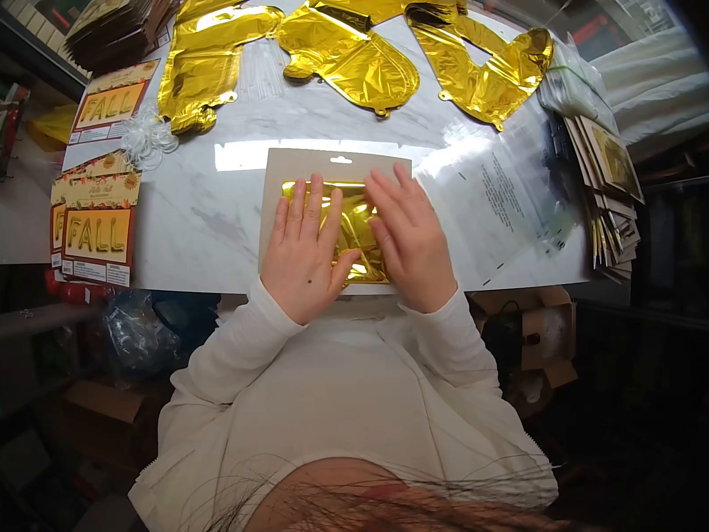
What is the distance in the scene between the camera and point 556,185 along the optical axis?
0.398m

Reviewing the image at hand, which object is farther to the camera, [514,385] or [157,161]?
[514,385]

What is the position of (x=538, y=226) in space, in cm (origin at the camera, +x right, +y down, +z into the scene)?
(32.2, -6.4, 39.1)

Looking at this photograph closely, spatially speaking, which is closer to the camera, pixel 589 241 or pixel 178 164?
pixel 178 164

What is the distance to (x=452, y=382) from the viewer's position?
0.358 meters

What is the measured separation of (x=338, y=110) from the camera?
0.332 meters

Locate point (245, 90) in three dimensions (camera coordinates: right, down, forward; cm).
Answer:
(-15.3, -25.3, 31.0)

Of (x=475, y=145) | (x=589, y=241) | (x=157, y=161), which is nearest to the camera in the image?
(x=157, y=161)

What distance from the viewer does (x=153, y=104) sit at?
28.0 centimetres

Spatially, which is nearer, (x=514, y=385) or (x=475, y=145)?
(x=475, y=145)

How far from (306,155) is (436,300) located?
0.242 meters

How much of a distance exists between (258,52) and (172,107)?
16.0 cm

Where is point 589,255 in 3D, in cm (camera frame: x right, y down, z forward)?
(52.6, -1.6, 43.4)

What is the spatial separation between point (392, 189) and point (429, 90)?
21.3 cm

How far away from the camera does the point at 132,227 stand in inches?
10.74

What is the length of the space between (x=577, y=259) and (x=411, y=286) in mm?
415

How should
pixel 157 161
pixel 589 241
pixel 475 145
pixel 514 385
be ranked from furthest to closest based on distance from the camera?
pixel 514 385
pixel 589 241
pixel 475 145
pixel 157 161

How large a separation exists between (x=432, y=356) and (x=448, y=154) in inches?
11.57

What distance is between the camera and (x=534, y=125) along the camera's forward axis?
15.13 inches

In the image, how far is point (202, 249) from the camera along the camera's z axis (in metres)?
0.314

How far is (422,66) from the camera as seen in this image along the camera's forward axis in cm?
35.0

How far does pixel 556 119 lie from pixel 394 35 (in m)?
0.361

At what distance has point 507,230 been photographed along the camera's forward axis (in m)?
0.380
